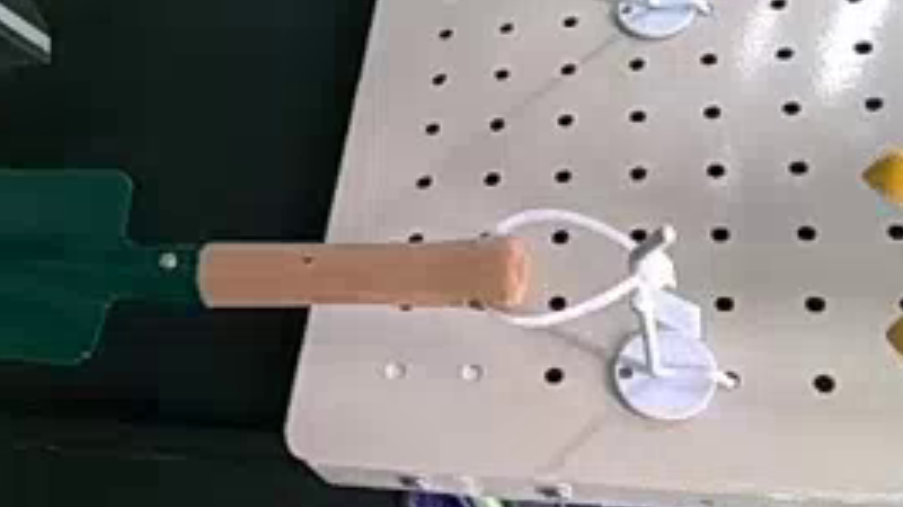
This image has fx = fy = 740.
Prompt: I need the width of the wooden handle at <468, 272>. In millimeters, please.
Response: ~15 mm

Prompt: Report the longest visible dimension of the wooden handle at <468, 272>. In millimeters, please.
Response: ~88 mm

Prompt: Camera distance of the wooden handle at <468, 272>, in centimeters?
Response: ~18.4 cm

